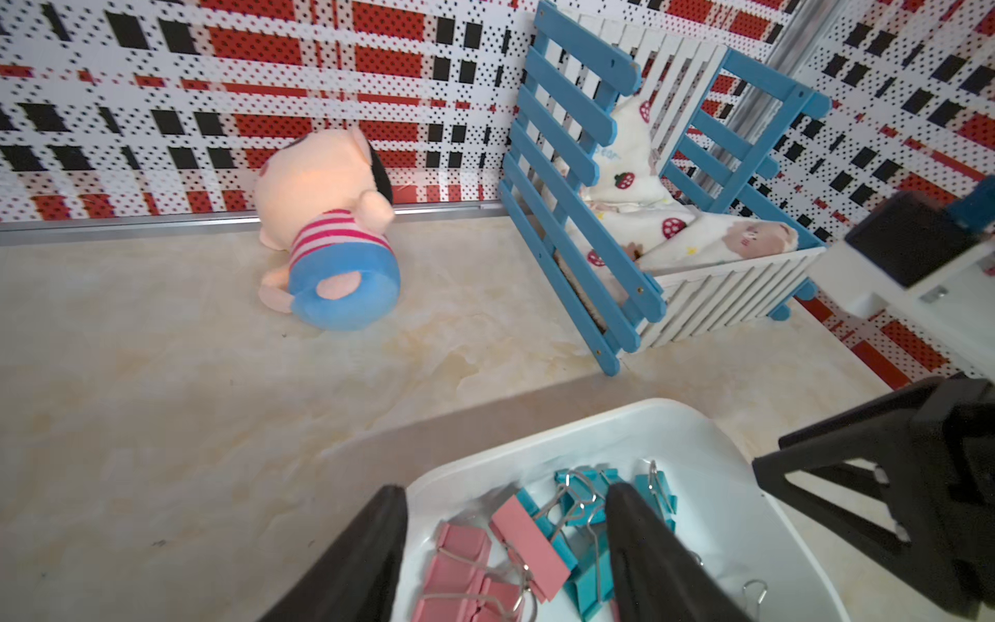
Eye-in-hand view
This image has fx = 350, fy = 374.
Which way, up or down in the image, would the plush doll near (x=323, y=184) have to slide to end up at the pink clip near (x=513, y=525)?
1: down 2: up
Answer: 1
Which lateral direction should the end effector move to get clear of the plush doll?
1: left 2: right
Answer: 2
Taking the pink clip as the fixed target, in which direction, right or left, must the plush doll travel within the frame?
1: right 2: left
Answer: 1
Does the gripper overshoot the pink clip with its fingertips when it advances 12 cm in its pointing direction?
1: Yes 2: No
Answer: 1
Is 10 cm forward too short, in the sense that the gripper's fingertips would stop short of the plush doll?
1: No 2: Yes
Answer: 2
